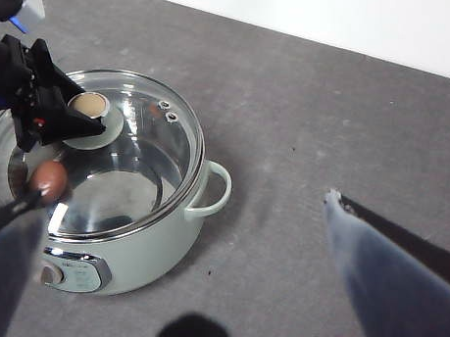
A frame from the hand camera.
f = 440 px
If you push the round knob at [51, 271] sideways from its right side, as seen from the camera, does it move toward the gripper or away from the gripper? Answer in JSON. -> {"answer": "away from the gripper"}
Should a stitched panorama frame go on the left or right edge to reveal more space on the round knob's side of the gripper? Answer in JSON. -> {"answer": "left"}
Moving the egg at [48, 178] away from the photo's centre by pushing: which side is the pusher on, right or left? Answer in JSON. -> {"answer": "right"}
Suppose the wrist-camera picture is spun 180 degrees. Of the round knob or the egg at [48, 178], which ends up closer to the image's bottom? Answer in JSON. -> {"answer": "the egg"}
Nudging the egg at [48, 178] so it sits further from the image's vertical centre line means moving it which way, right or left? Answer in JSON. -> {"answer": "left"}
